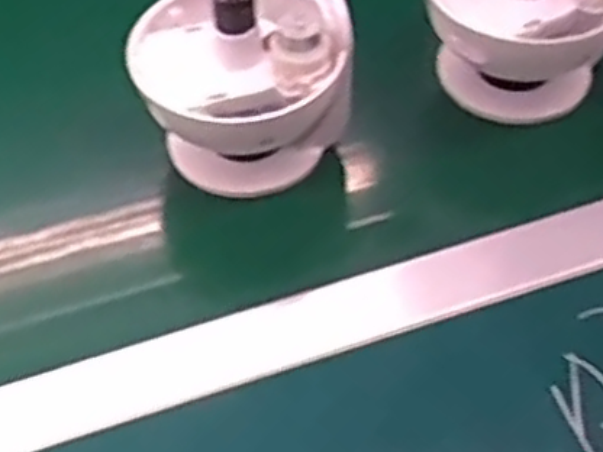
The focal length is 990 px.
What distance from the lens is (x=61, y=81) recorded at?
2.669 feet

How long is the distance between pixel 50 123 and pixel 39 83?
0.127 ft

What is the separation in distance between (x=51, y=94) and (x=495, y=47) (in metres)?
0.41

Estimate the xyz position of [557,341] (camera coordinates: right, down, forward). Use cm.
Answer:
(12.9, 5.8, 50.8)

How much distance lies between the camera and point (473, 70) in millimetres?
593

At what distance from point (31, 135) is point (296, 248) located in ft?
0.98

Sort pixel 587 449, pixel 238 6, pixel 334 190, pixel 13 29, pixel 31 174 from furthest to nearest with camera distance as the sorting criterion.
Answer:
1. pixel 31 174
2. pixel 13 29
3. pixel 334 190
4. pixel 238 6
5. pixel 587 449

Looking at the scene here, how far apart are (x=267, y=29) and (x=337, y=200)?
0.471ft

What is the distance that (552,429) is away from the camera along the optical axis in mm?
475

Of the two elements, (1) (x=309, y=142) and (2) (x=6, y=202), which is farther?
(2) (x=6, y=202)

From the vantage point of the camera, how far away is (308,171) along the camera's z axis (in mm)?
597

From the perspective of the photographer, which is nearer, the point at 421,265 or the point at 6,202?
the point at 421,265

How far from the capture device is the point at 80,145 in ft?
2.79

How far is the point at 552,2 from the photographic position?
591mm

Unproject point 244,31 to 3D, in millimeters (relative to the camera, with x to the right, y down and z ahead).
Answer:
(-31, -104, 528)

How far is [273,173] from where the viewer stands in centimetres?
59.5

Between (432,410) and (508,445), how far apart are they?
0.04 m

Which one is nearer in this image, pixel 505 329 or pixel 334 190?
pixel 505 329

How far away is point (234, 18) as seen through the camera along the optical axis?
518mm

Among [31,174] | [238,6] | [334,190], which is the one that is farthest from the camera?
[31,174]

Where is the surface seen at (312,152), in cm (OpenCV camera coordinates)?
(0.6, -4.4, 59.9)

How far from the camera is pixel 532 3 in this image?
582mm

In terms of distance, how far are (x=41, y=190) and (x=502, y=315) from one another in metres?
0.51
